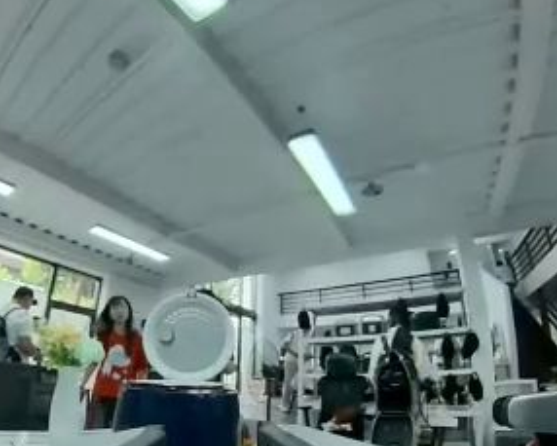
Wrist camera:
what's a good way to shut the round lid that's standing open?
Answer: push it down gently from its top edge until it closes, keeping the gripper clear of the hinge.
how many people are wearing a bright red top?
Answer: just one
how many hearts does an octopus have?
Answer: an octopus has three hearts.
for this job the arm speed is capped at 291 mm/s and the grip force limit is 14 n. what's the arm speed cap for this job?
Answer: 291 mm/s
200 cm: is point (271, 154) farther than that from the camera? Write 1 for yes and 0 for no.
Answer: 1
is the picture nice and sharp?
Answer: no, it's fairly soft and grainy, so small details are blurry.
